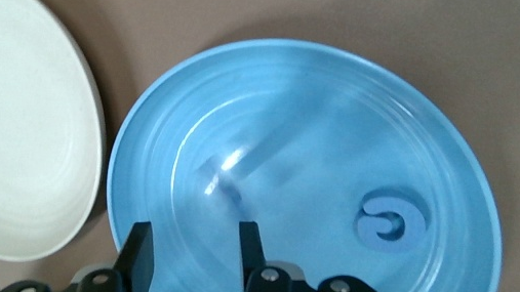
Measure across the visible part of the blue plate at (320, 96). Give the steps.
Real span ≈ 19.7 cm
Opposite edges: (107, 190), (490, 190)
Span in the image = 490 − 107 = 383 px
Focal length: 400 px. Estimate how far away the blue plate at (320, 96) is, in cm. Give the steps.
Depth = focal length × real span / span in the image = 400 × 19.7 / 383 = 20.6 cm
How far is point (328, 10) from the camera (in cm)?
20.0
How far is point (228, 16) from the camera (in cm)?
21.8
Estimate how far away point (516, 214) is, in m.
0.190
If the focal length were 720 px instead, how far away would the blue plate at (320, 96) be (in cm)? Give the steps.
Depth = focal length × real span / span in the image = 720 × 19.7 / 383 = 37.0 cm
